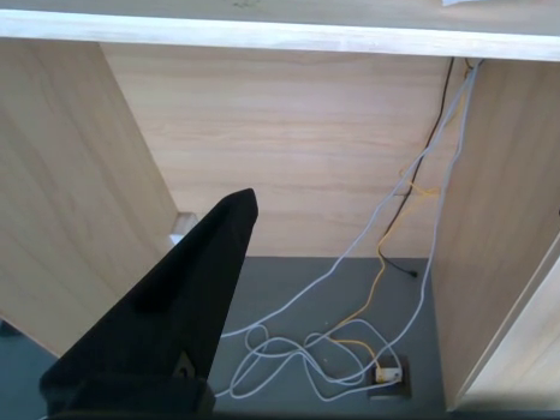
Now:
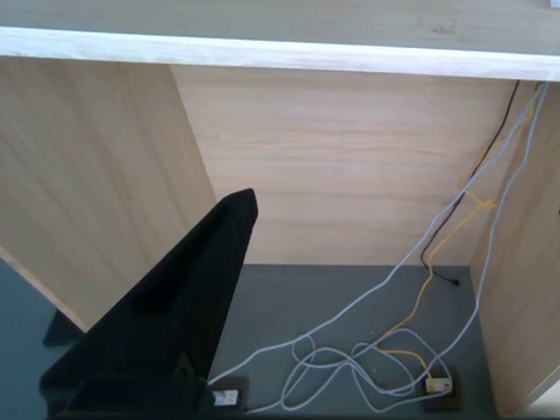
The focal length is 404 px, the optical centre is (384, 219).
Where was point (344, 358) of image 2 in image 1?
[295, 347]
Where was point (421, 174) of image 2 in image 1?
[367, 165]
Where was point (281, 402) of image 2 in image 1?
[230, 391]
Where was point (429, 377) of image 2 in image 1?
[378, 366]
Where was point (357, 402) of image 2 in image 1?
[306, 391]
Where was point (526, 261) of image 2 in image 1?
[464, 250]
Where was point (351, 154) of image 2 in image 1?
[295, 144]
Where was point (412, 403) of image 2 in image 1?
[361, 392]
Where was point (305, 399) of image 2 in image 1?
[254, 387]
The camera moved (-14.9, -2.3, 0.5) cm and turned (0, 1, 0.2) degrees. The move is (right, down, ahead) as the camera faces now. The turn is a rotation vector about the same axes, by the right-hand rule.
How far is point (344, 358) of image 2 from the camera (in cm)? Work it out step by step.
In image 1: (295, 347)
Lens distortion: small
Corrected for the turn = (295, 347) rotated by (0, -1, -0.2) degrees = (288, 348)
Shift in x = 288 − 344 = -56 px
Pixels from centre = 288 − 384 = -96 px
Depth = (focal length × move right − pixels from centre × move ahead) ÷ shift = (404 × (-14.9) − (-96) × 0.5) ÷ (-56) = (-6019.6 − (-48)) ÷ (-56) = -5971.6 ÷ (-56) = 106.6 cm
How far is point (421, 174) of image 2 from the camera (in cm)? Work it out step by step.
In image 1: (367, 165)
Lens distortion: small
Corrected for the turn = (367, 165) rotated by (0, -1, -0.2) degrees = (360, 165)
Shift in x = 360 − 421 = -61 px
Pixels from centre = 360 − 384 = -24 px
Depth = (focal length × move right − pixels from centre × move ahead) ÷ shift = (404 × (-14.9) − (-24) × 0.5) ÷ (-61) = (-6019.6 − (-12)) ÷ (-61) = -6007.6 ÷ (-61) = 98.5 cm
